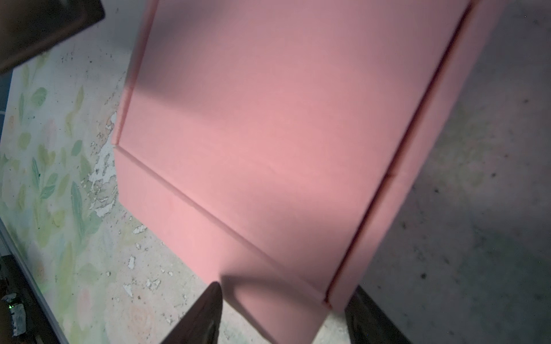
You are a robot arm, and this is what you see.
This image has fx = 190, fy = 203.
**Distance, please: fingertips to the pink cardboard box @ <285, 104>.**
80 mm

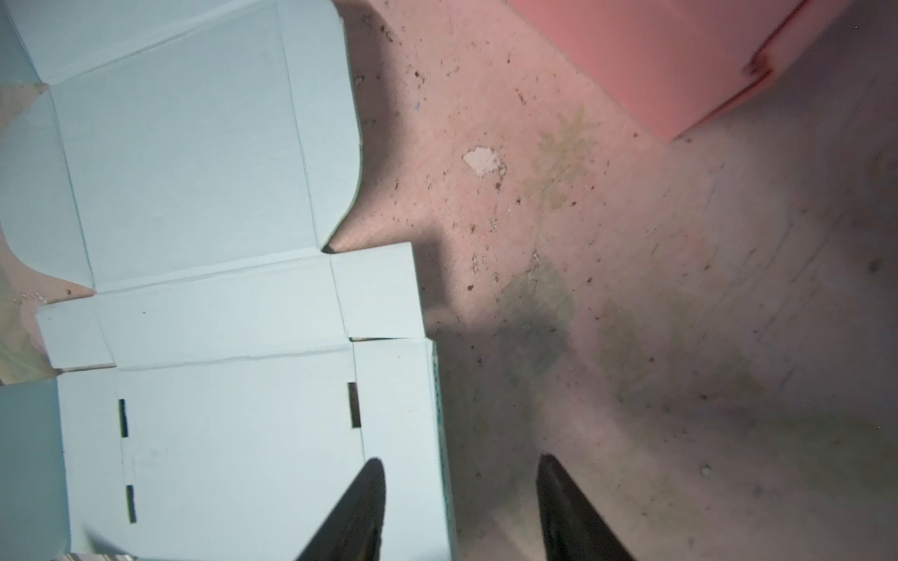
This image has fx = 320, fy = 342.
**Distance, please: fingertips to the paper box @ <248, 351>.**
122 mm

